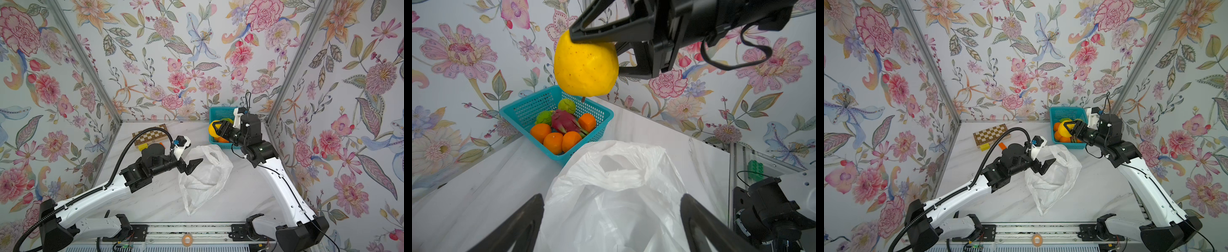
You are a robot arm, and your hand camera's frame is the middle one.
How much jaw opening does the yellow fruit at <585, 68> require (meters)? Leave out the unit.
0.071
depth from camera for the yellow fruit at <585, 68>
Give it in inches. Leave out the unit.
5.6
